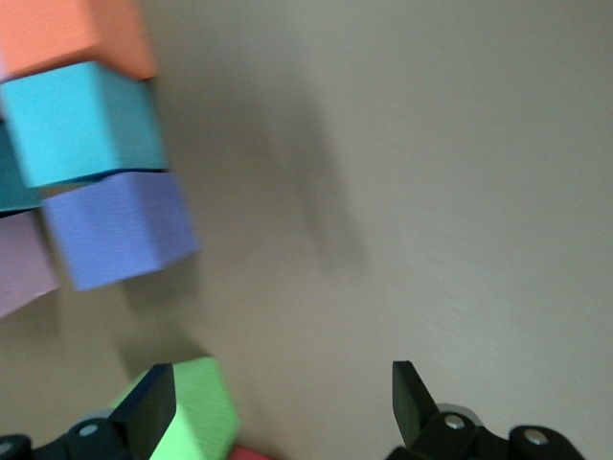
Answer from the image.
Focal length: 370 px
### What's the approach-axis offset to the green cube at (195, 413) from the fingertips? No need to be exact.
8 cm

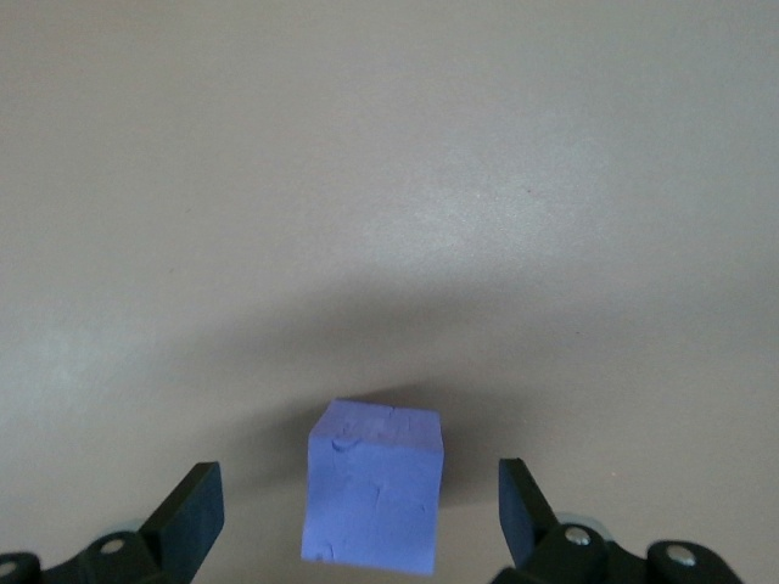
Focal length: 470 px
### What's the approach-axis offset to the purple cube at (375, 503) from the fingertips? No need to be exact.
5 cm

